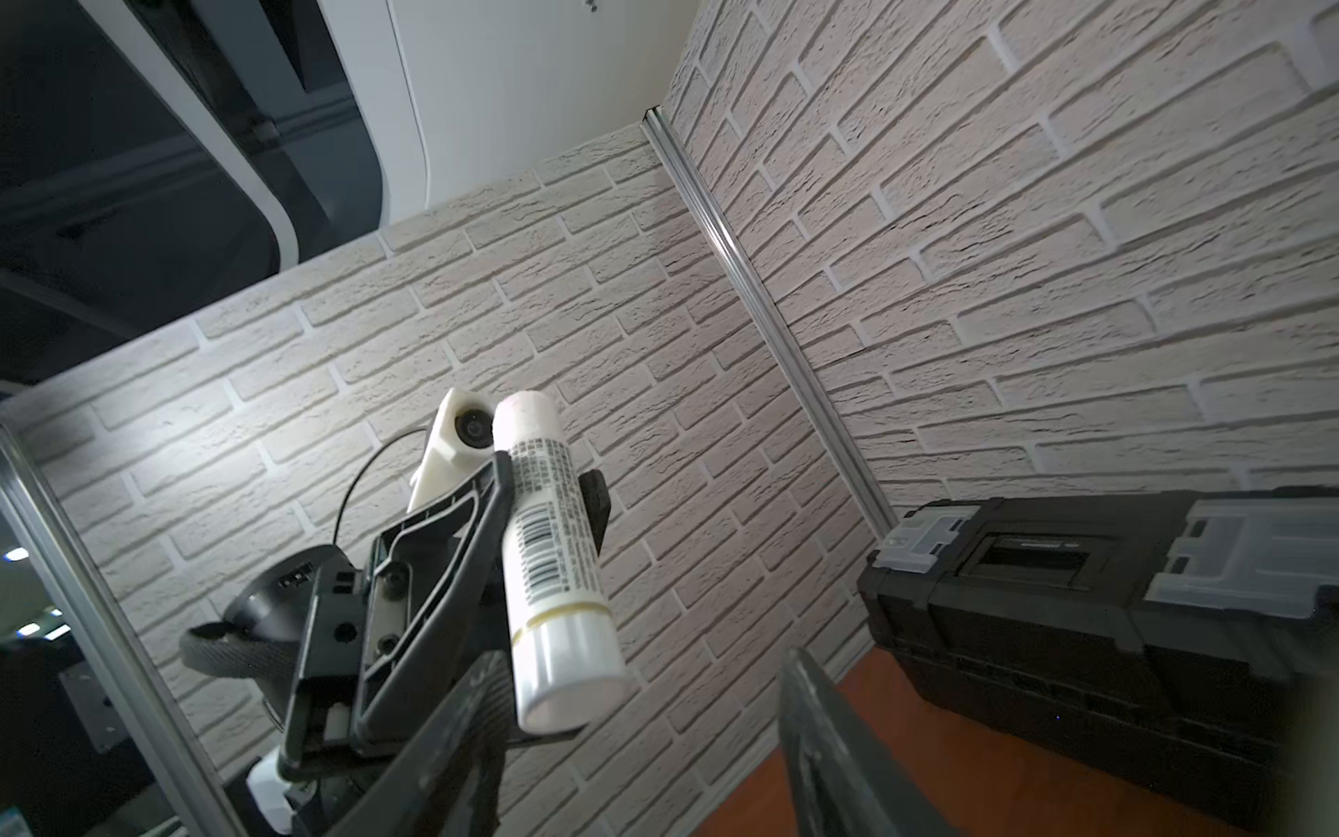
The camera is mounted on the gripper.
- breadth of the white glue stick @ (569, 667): 2.5 centimetres.
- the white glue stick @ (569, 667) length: 9.8 centimetres.
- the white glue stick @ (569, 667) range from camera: 10.8 centimetres.
